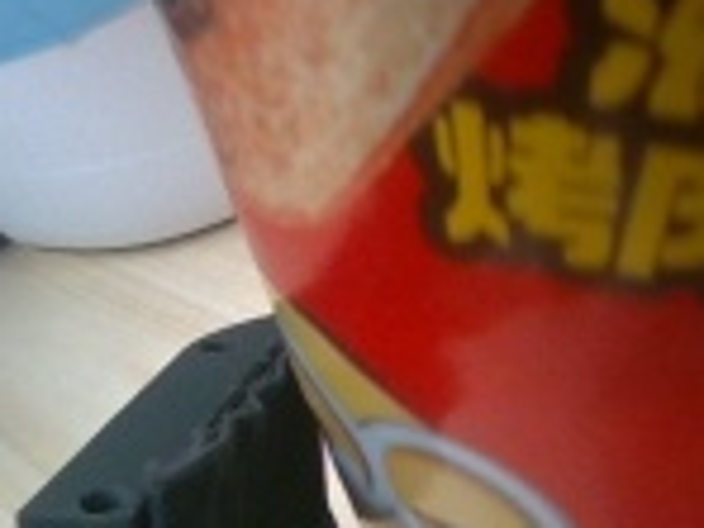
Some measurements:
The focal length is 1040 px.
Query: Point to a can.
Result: column 692, row 325
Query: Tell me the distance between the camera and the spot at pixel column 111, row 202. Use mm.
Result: 207 mm
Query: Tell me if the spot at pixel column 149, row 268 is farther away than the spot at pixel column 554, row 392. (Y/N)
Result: Y
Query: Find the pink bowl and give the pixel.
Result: pink bowl not visible
